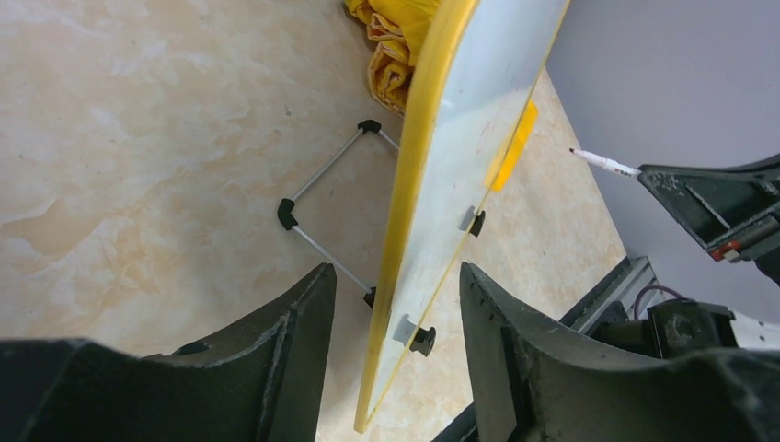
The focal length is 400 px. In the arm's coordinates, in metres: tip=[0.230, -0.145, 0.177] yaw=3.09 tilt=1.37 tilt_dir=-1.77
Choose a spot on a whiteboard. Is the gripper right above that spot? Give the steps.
Whiteboard: at (448, 100)
Going straight down, the gripper lands at: (396, 272)
Error right in the image ≈ -0.030 m (measured parallel to the ground, though from here the point appears right of the landing spot)
Error up in the image ≈ 0.020 m
Image right, in the arm's axes = (cos(yaw), sin(yaw)) = (cos(3.09), sin(3.09)) = (-0.999, 0.052)
Image up, in the arm's axes = (-sin(yaw), cos(yaw)) = (-0.052, -0.999)
Move = error right × image right + error up × image up = -0.030 × (-0.999, 0.052) + 0.020 × (-0.052, -0.999) = (0.029, -0.022) m
Goal = tip + move = (0.230, -0.145) + (0.029, -0.022) = (0.259, -0.167) m
Distance to move = √(0.029² + (-0.022)²) = 0.036 m
Lined up (within 0.02 m)? 0.036 ≥ 0.02, so no
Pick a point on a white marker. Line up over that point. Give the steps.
White marker: at (597, 160)
Going straight down, the gripper lands at: (396, 272)
Error right in the image ≈ 0.233 m
Error up in the image ≈ 0.155 m
Image right, in the arm's axes = (cos(yaw), sin(yaw)) = (cos(3.09), sin(3.09)) = (-0.999, 0.052)
Image up, in the arm's axes = (-sin(yaw), cos(yaw)) = (-0.052, -0.999)
Move = error right × image right + error up × image up = 0.233 × (-0.999, 0.052) + 0.155 × (-0.052, -0.999) = (-0.241, -0.143) m
Goal = tip + move = (0.230, -0.145) + (-0.241, -0.143) = (-0.011, -0.288) m
Distance to move = √((-0.241)² + (-0.143)²) = 0.280 m
Lined up already (within 0.02 m)? 0.280 ≥ 0.02, so no
